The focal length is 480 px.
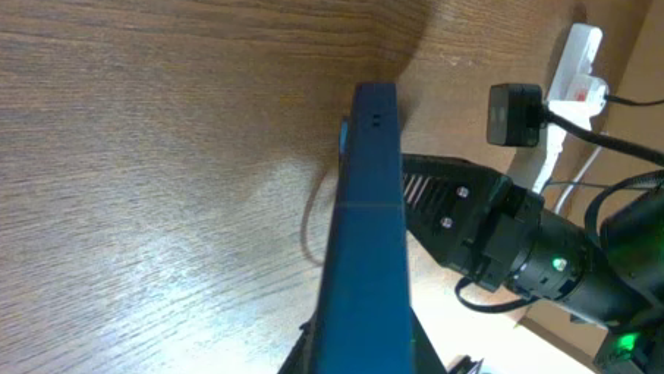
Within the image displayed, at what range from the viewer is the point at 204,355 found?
0.993 feet

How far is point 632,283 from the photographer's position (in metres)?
0.275

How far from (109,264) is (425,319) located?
0.416 meters

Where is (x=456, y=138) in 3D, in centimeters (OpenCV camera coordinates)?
(11.6, -4.5, 43.3)

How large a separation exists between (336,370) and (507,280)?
25.9cm

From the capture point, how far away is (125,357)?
0.258 meters

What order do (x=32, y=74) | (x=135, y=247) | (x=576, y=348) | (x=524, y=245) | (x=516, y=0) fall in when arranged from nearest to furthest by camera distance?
1. (x=32, y=74)
2. (x=135, y=247)
3. (x=524, y=245)
4. (x=516, y=0)
5. (x=576, y=348)

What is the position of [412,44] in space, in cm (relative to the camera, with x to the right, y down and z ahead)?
(5.7, -10.0, 32.8)

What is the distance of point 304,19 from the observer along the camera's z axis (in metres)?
0.250

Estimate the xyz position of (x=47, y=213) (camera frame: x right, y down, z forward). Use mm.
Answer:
(-112, 10, 199)

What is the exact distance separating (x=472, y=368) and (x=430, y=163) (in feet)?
2.033

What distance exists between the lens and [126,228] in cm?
22.7

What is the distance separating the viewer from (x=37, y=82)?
0.177 meters

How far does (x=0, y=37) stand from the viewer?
0.537 ft

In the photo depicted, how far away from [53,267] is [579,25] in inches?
22.60

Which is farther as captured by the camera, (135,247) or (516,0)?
(516,0)

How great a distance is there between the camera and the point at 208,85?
0.227 metres

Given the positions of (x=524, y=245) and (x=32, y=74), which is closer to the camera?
(x=32, y=74)

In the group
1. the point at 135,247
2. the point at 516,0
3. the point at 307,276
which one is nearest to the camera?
the point at 135,247

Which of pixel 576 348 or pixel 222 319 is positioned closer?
pixel 222 319

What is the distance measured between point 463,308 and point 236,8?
0.557 m

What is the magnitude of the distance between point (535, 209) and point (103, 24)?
241mm

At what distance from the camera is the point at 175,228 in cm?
24.7
